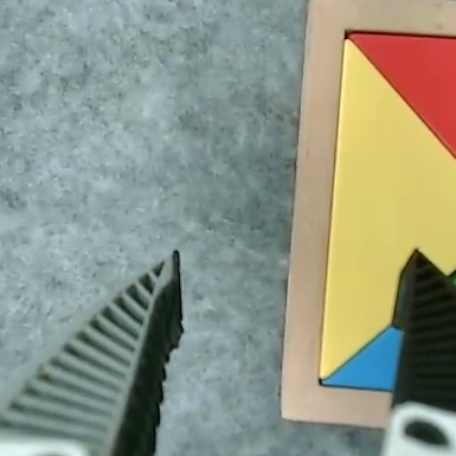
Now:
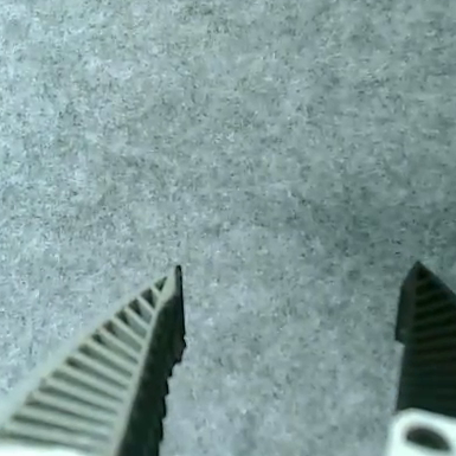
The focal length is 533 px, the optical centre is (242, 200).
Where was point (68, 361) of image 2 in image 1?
on the gripper
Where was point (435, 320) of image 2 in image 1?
on the gripper
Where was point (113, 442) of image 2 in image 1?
on the gripper
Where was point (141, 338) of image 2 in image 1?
on the gripper
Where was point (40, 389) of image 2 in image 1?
on the gripper
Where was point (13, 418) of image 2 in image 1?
on the gripper
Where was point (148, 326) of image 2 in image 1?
on the gripper
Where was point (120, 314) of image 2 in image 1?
on the gripper
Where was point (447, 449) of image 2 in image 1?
on the gripper
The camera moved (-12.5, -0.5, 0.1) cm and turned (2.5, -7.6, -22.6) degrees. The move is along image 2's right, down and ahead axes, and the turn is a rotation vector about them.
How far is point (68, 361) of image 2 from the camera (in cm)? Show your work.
Match in image 1: it moves with the camera, so can't triangulate
Depth ≈ 9.3 cm
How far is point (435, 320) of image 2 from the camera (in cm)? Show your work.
Match in image 1: it moves with the camera, so can't triangulate
Depth ≈ 10.3 cm
